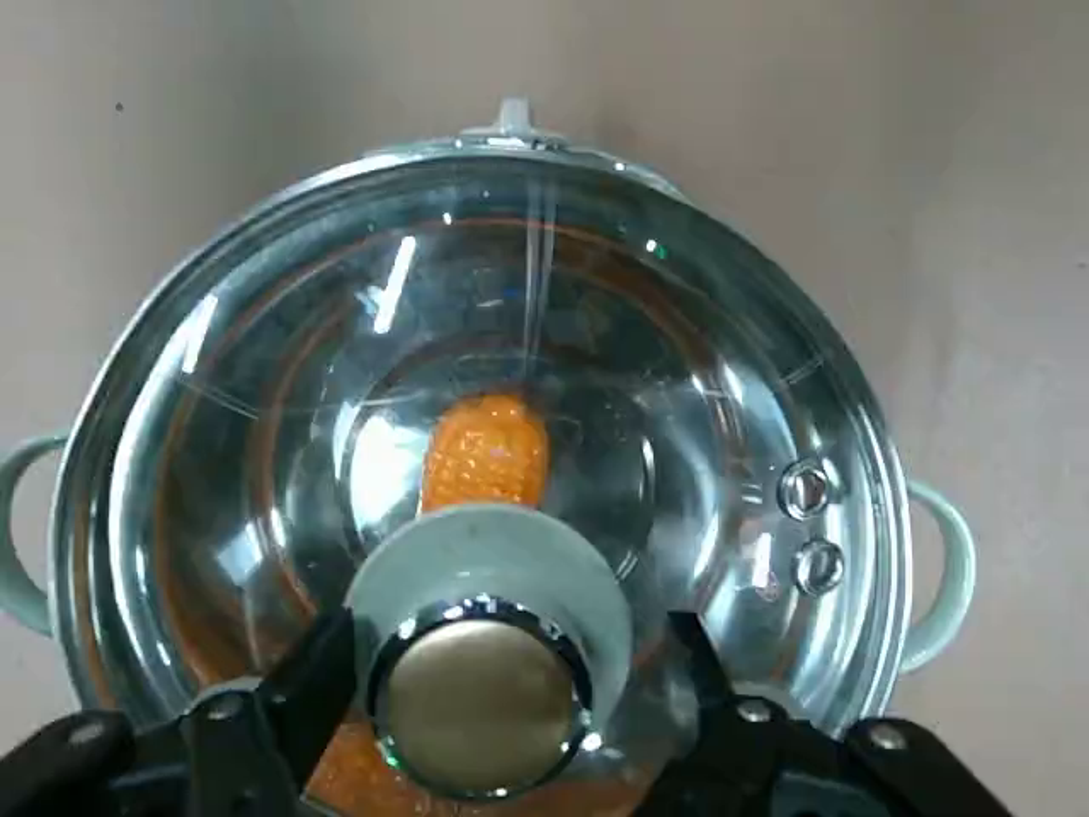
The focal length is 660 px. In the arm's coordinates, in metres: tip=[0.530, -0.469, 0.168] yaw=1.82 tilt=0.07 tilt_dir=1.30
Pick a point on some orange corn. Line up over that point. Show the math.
Orange corn: at (489, 443)
Spot straight below the gripper: (512, 632)
Error right in the image ≈ -0.007 m
Error up in the image ≈ 0.034 m
Image right, in the arm's axes = (cos(yaw), sin(yaw)) = (cos(1.82), sin(1.82)) = (-0.247, 0.969)
Image up, in the arm's axes = (-sin(yaw), cos(yaw)) = (-0.969, -0.247)
Move = error right × image right + error up × image up = -0.007 × (-0.247, 0.969) + 0.034 × (-0.969, -0.247) = (-0.031, -0.015) m
New position = tip + move = (0.530, -0.469) + (-0.031, -0.015) = (0.499, -0.484) m
Distance to move = √((-0.031)² + (-0.015)²) = 0.034 m
Lined up before the move (within 0.02 m)? 0.034 ≥ 0.02, so no
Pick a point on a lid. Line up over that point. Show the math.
Lid: at (429, 290)
Spot straight below the gripper: (512, 632)
Error right in the image ≈ -0.025 m
Error up in the image ≈ 0.082 m
Image right, in the arm's axes = (cos(yaw), sin(yaw)) = (cos(1.82), sin(1.82)) = (-0.247, 0.969)
Image up, in the arm's axes = (-sin(yaw), cos(yaw)) = (-0.969, -0.247)
Move = error right × image right + error up × image up = -0.025 × (-0.247, 0.969) + 0.082 × (-0.969, -0.247) = (-0.073, -0.044) m
New position = tip + move = (0.530, -0.469) + (-0.073, -0.044) = (0.457, -0.513) m
Distance to move = √((-0.073)² + (-0.044)²) = 0.085 m
Lined up before the move (within 0.02 m)? 0.085 ≥ 0.02, so no
